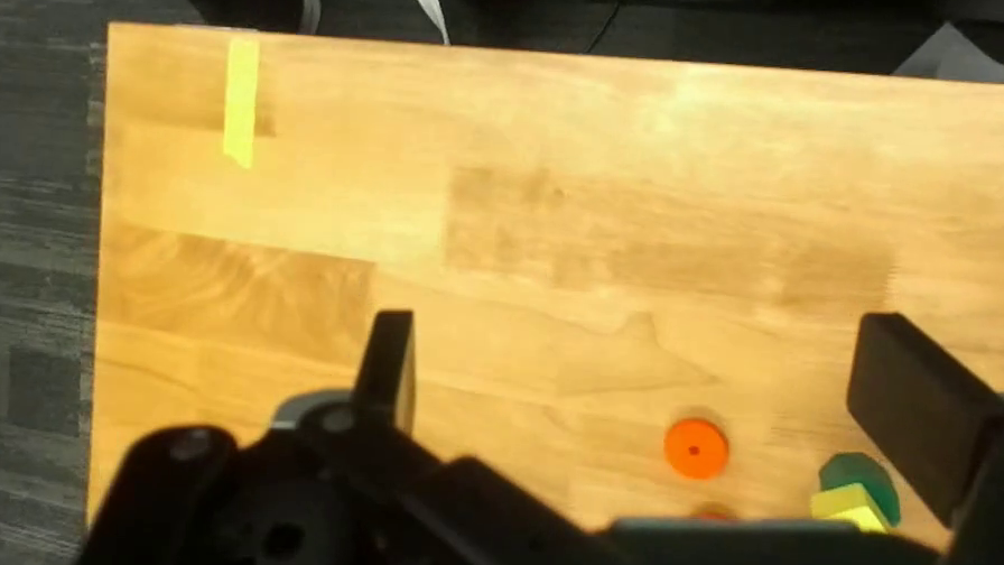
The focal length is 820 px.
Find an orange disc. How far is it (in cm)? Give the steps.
Position in the image: (696, 446)
Endpoints: (665, 448), (727, 448)
Size in the image = 727 − 665 = 62 px
Real size ≈ 3.7 cm
Depth = focal length × real size ÷ size in the image = 820 × 3.7 ÷ 62 = 48.9 cm
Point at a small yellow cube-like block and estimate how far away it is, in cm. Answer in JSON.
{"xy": [846, 502], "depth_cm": 42.7}
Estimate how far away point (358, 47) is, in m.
0.55
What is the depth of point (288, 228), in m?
0.58
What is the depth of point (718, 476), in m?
0.51
